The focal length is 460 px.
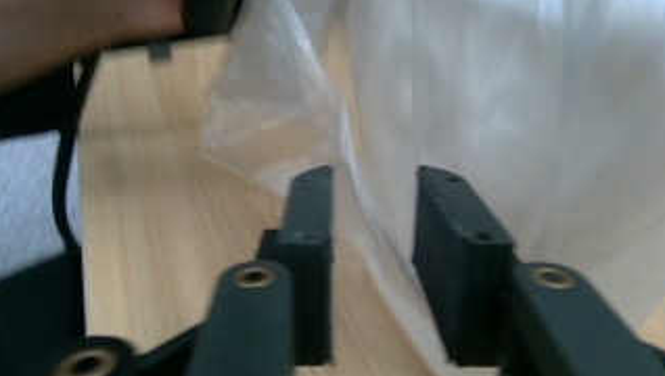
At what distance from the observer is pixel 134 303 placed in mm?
217

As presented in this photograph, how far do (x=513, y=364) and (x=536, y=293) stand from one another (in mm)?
12

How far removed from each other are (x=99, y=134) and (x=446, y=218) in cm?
32.1

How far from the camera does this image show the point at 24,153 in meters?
1.403

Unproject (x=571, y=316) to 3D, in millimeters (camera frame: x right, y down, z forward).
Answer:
(32, 17, 60)

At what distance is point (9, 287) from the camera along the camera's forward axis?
1.063 ft

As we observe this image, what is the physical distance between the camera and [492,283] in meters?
0.074

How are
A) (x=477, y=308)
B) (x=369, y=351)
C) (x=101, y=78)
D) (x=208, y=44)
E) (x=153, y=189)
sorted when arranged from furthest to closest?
1. (x=208, y=44)
2. (x=101, y=78)
3. (x=153, y=189)
4. (x=369, y=351)
5. (x=477, y=308)

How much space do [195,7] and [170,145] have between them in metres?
0.127

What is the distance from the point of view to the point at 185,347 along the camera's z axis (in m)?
0.062

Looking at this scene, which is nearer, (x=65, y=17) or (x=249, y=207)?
(x=65, y=17)

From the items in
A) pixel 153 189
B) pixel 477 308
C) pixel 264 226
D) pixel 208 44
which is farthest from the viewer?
pixel 208 44

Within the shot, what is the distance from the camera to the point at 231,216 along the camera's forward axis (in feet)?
0.874

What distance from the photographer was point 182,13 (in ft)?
0.746

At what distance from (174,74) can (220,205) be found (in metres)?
0.202

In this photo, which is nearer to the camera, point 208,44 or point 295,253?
point 295,253

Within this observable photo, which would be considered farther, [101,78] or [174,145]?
[101,78]

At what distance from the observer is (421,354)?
19.5cm

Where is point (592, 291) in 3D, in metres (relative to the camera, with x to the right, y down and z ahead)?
(0.038, 0.015, 0.066)

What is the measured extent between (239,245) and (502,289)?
0.630 ft

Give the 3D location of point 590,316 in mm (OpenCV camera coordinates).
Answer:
(34, 17, 60)

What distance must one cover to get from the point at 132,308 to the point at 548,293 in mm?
199

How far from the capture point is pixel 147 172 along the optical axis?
29.9 cm
